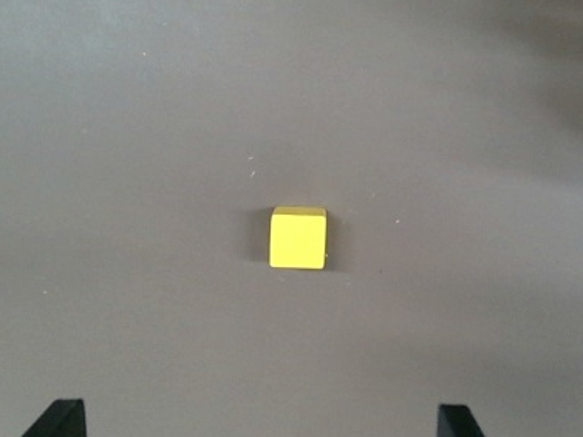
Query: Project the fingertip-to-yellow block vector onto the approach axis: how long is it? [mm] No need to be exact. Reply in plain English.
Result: Along where the gripper points, the separation between its tips and the yellow block is 374 millimetres.
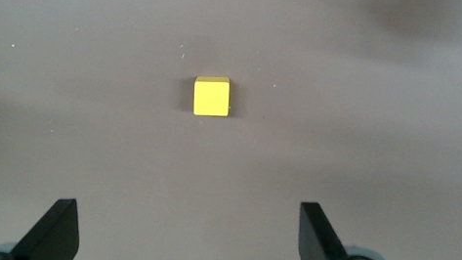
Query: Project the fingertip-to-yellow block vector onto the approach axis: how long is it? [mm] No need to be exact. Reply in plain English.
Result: Along where the gripper points, the separation between its tips and the yellow block is 375 millimetres.
